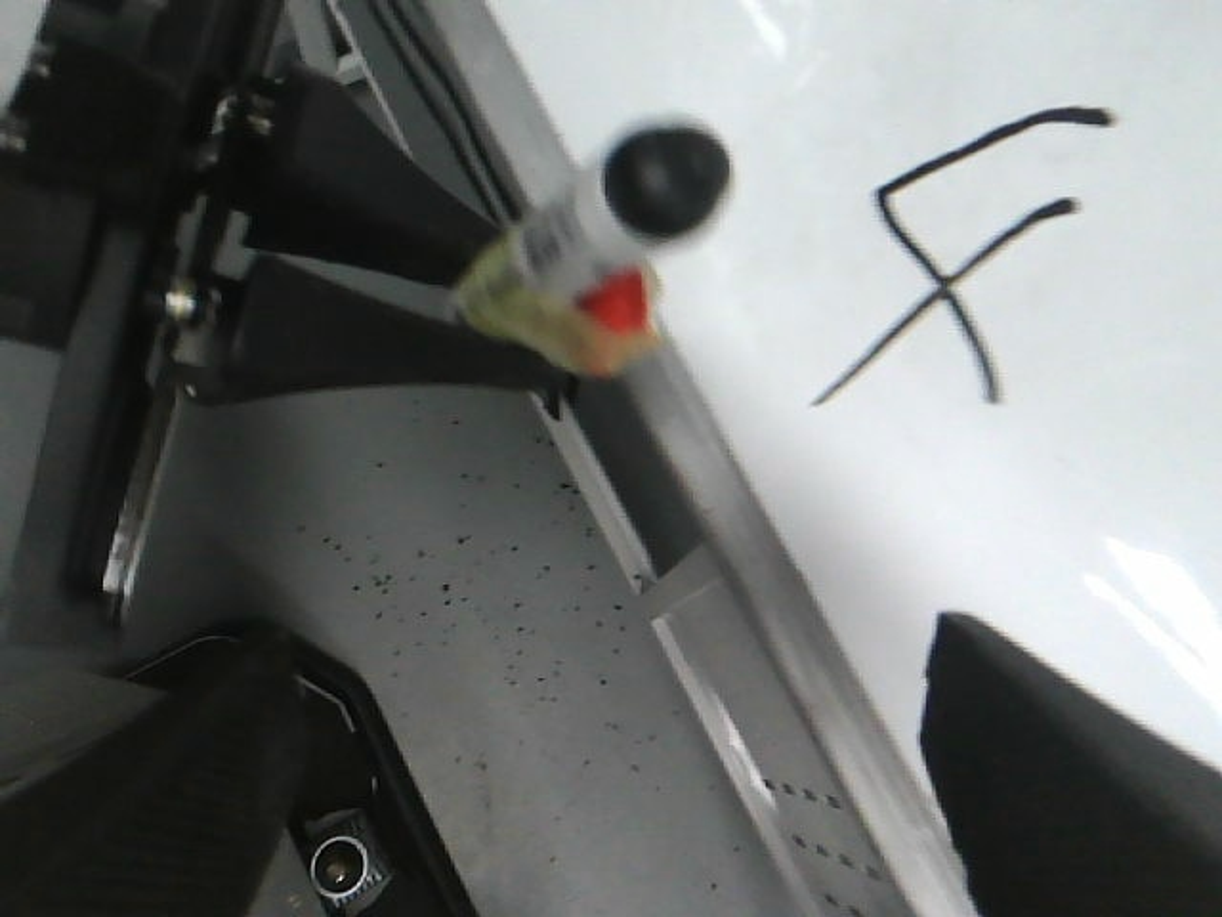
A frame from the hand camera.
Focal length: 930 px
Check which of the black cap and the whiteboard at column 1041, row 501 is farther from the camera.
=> The whiteboard
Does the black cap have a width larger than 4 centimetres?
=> No
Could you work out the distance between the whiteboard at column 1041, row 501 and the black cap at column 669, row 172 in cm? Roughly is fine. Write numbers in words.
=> Fifteen centimetres
